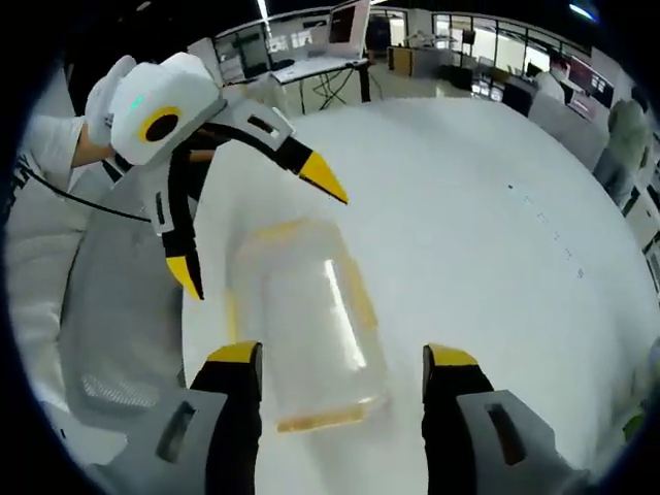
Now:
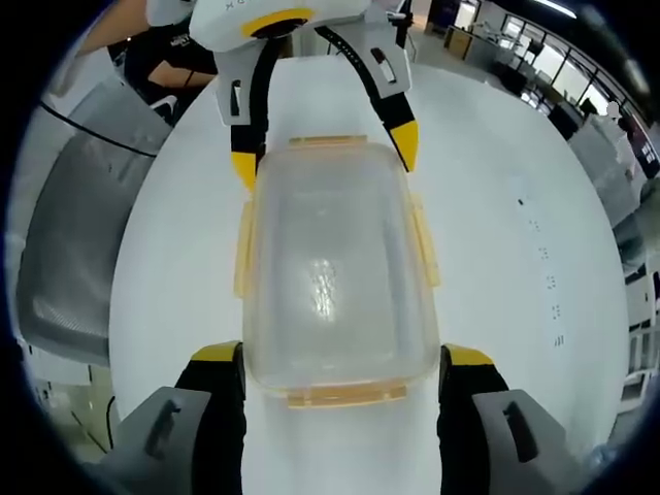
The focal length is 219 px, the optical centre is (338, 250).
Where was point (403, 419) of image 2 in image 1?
[498, 367]
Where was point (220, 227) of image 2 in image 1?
[301, 275]
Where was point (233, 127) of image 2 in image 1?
moved
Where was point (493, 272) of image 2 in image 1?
[512, 245]
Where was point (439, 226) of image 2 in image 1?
[465, 226]
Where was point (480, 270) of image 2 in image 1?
[503, 247]
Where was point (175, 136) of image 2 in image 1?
[206, 209]
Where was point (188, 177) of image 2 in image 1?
[243, 242]
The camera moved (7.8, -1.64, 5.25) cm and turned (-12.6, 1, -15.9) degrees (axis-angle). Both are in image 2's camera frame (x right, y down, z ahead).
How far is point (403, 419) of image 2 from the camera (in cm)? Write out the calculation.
In image 1: (498, 367)
Lens distortion: too large to triangulate
Depth by eye ≈ 14.3 cm
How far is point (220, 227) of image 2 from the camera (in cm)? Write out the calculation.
In image 1: (301, 275)
Lens distortion: too large to triangulate
Depth by eye ≈ 20.8 cm
